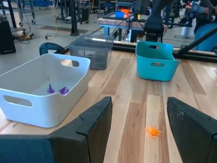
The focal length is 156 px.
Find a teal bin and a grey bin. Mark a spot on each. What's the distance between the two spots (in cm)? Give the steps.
Teal bin: pixel (155, 62), depth: about 48.1 cm
Grey bin: pixel (90, 51), depth: about 52.1 cm
Offset across the image: about 21.5 cm
Depth offset = 52.1 - 48.1 = 4.0 cm
Total distance = sqrt(offset across the image^2 + depth offset^2) = sqrt(21.5^2 + 4.0^2) = 21.9 cm
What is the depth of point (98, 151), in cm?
7.3
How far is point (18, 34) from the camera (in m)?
3.78
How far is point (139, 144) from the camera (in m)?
0.29
